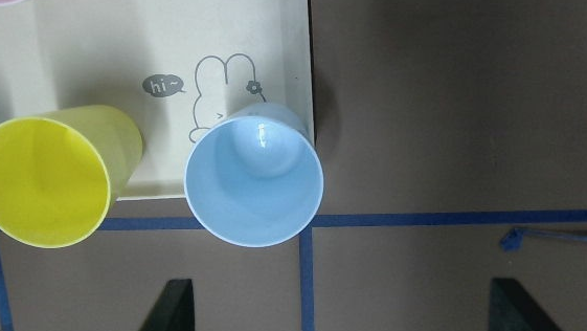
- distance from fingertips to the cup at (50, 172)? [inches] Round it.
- Around 9 inches to the cup at (50, 172).
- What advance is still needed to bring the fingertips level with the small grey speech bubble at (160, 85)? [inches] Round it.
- Approx. 7 inches.
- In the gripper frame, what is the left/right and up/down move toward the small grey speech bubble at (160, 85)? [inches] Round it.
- I'd say 5 inches to the left and 2 inches up.
